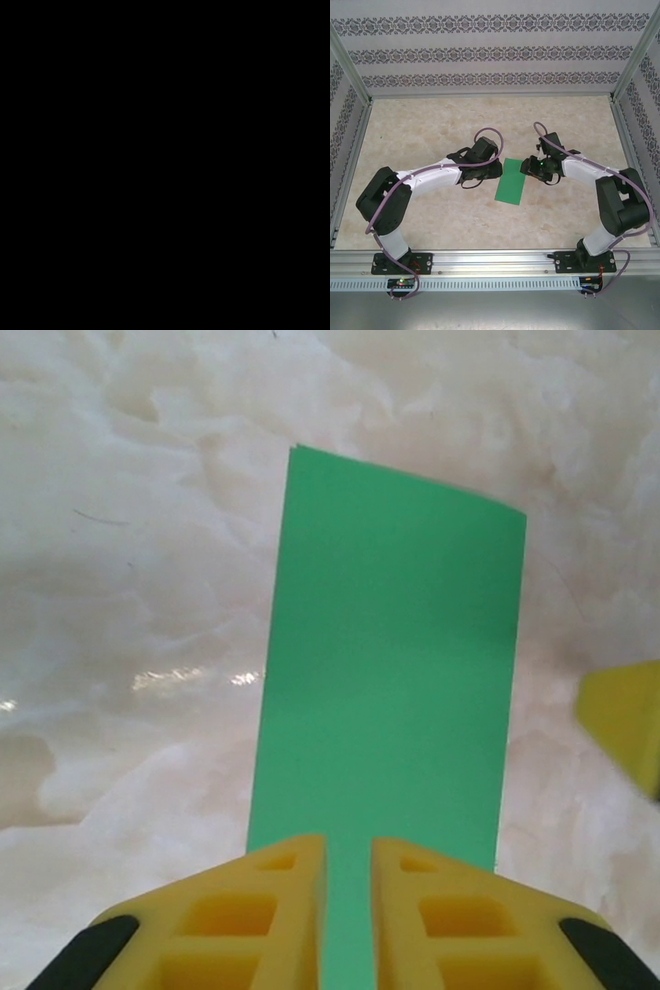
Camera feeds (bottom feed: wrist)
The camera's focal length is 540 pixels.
Between the paper at column 389, row 688 and the surface at column 155, row 853, the distance is 8.7cm.
Measured from the camera, the paper at column 389, row 688 is 18.2cm away.
Checking the surface at column 604, row 481 against the surface at column 234, row 722, the farther from the camera turns out to be the surface at column 604, row 481.
Comparing how far the surface at column 155, row 853 and the surface at column 525, row 758 are from the camera, the nearer is the surface at column 155, row 853.
Looking through the camera, the surface at column 236, row 642 is about 16.1cm away.
Along the camera's viewing axis, the surface at column 241, row 571 is 16.1cm out.
The surface at column 213, row 530 lies at roughly 15.8cm from the camera.
